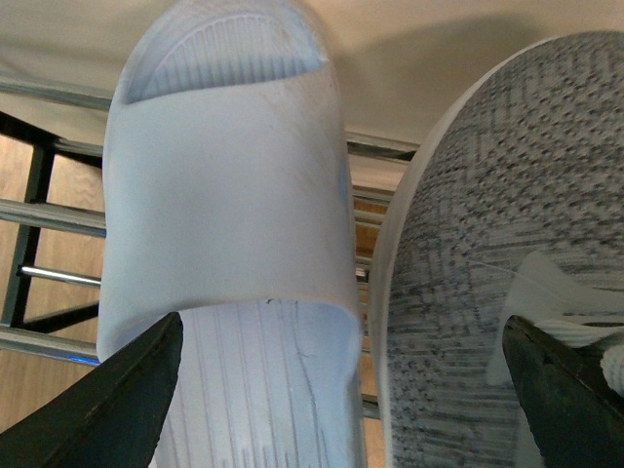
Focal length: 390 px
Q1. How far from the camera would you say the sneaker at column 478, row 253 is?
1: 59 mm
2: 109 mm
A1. 2

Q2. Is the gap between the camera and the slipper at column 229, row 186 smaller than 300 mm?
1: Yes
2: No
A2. 1

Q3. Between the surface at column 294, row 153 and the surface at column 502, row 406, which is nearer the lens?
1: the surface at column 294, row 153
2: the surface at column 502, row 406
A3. 2

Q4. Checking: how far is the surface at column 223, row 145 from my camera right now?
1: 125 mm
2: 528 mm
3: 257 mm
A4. 1

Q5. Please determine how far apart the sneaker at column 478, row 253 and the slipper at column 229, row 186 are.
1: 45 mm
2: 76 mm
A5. 2

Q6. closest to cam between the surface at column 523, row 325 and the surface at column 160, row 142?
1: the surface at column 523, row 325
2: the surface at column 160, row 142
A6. 1

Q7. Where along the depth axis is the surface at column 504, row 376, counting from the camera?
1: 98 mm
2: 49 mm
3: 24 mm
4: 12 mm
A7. 1

